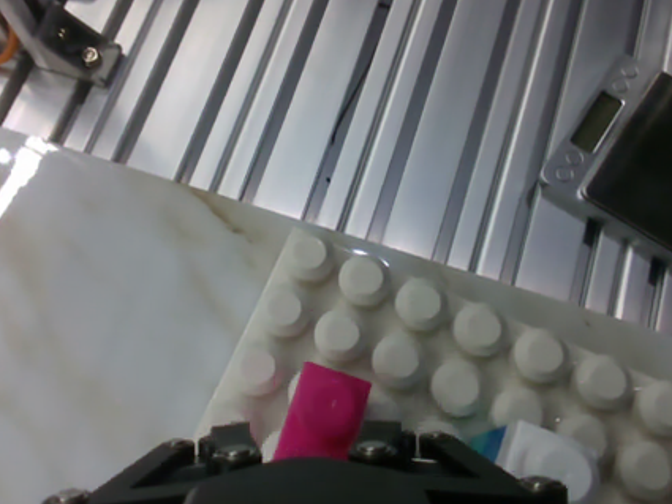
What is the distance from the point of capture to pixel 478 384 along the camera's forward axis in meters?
0.351

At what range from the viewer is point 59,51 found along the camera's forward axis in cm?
41.7

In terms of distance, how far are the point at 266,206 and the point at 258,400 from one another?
121mm

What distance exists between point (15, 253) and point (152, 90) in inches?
5.00

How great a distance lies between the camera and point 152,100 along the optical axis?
17.18 inches

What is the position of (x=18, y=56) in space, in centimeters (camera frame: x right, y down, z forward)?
(-19.8, -12.2, 43.9)

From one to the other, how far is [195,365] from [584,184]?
244mm

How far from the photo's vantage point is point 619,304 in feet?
1.351

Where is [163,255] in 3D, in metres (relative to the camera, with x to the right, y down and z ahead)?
(-0.098, 0.002, 0.404)

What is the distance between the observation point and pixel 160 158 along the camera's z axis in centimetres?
42.4

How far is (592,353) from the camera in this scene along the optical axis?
37.4cm

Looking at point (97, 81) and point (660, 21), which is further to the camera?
point (660, 21)

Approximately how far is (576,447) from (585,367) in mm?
111

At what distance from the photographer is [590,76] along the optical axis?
456 mm

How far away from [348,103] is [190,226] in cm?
12.5

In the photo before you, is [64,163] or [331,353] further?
[64,163]

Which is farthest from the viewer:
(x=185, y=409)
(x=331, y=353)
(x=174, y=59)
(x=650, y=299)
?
(x=174, y=59)

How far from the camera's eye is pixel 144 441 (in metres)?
0.373

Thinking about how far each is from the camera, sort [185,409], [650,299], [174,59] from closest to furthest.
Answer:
[185,409] → [650,299] → [174,59]

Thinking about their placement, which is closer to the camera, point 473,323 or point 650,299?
point 473,323

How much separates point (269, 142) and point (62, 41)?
13.6 centimetres

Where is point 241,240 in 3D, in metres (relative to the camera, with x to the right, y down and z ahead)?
(-0.054, -0.006, 0.408)

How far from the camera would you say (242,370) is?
1.137 feet
